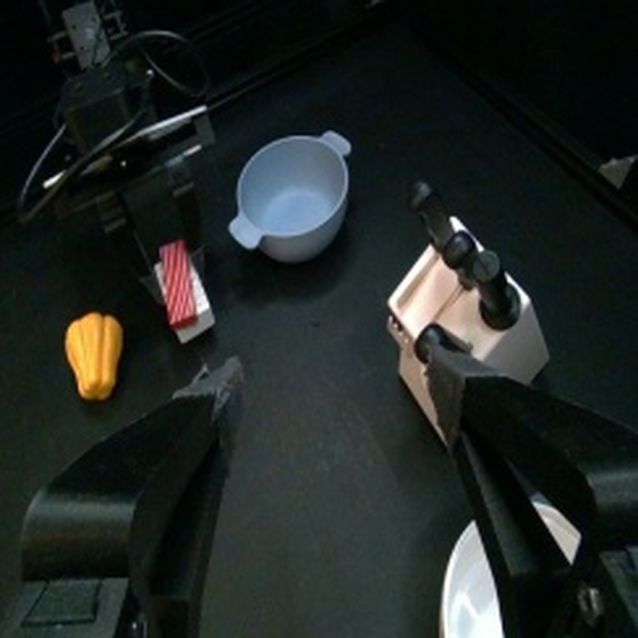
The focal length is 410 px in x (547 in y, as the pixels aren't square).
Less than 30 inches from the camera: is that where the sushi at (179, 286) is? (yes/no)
yes

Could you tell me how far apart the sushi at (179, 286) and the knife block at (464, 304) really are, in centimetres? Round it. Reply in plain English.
The distance of the sushi at (179, 286) from the knife block at (464, 304) is about 28 centimetres.

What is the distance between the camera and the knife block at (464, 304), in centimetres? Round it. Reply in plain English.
The camera is separated from the knife block at (464, 304) by 32 centimetres.

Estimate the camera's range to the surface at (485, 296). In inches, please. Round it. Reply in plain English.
From the viewpoint of this photo, the surface at (485, 296) is 11 inches away.

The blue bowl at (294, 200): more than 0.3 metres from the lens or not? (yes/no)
yes

